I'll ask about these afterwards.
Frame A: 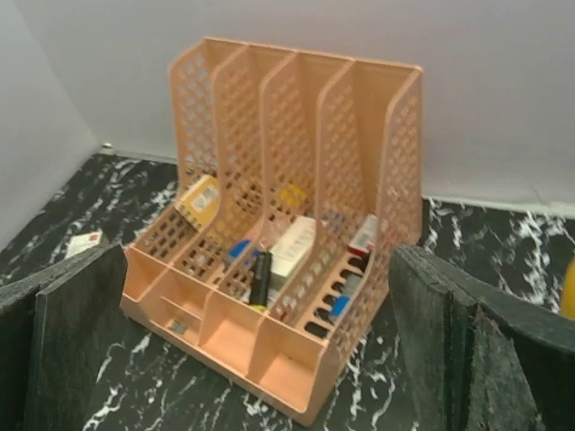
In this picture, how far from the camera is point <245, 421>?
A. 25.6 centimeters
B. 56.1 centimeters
B
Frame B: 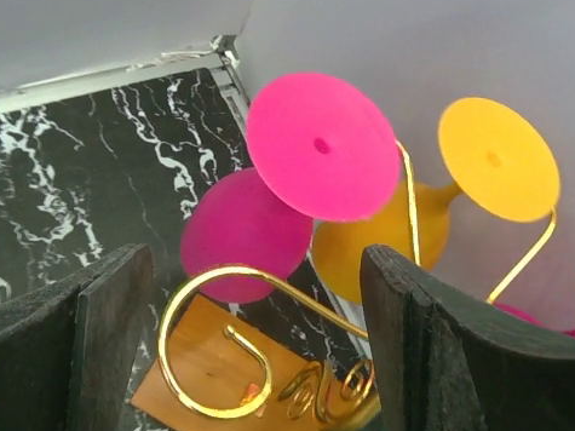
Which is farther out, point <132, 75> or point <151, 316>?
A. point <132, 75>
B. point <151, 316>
A
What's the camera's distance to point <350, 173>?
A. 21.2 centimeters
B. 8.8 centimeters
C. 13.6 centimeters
A
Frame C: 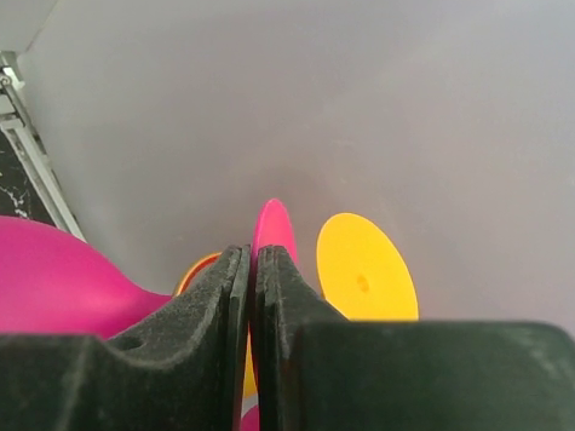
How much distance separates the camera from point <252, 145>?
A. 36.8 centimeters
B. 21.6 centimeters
A
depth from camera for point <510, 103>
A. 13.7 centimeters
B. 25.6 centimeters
B
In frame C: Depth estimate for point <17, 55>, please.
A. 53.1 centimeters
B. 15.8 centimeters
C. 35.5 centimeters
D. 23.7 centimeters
A
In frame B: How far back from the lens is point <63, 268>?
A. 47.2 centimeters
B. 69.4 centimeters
A
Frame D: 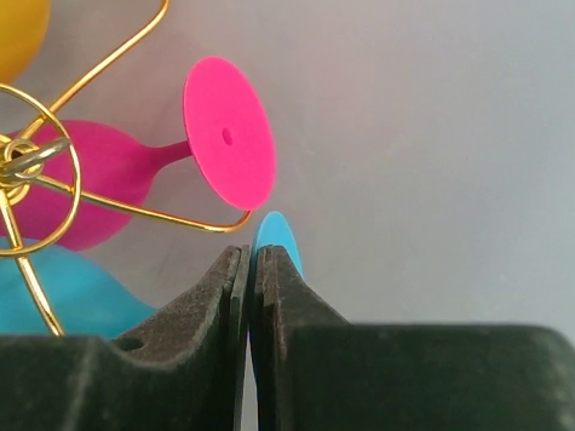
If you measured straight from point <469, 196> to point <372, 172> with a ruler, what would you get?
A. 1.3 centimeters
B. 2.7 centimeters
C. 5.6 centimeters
C
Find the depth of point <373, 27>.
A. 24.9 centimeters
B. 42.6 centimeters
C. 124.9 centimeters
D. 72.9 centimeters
A
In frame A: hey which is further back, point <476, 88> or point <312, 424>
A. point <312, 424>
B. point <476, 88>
B
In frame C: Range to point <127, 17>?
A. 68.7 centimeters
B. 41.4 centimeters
B
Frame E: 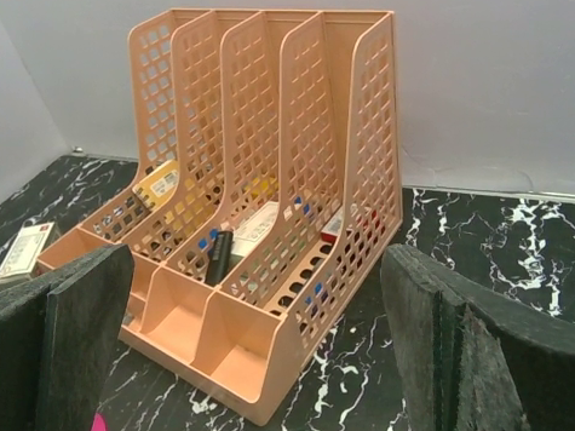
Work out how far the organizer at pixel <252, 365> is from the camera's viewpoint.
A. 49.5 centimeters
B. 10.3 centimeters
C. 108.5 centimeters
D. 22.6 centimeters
A
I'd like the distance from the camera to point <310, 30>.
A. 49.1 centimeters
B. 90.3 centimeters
A
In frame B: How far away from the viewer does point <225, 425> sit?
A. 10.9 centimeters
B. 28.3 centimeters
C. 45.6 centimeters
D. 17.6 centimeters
C
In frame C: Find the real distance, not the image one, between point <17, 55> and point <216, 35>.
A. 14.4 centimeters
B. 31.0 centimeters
B
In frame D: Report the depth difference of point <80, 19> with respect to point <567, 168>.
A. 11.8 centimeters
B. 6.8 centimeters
B
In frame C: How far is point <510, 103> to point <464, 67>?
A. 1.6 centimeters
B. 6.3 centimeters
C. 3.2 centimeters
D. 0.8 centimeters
C
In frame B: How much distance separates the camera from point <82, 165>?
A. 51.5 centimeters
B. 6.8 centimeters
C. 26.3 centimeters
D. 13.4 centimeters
A
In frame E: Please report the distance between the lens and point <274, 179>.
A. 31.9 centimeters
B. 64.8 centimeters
B
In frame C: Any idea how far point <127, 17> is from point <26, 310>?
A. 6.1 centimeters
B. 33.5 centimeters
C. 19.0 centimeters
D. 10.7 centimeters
B
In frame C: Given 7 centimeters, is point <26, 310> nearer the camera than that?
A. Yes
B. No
B
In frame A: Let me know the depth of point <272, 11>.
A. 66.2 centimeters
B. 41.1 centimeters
A
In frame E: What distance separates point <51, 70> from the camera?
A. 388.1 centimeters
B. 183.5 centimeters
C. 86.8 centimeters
C
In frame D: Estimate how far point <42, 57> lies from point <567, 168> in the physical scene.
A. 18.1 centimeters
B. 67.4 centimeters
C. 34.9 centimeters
C
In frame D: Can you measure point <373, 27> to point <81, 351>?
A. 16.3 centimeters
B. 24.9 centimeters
B
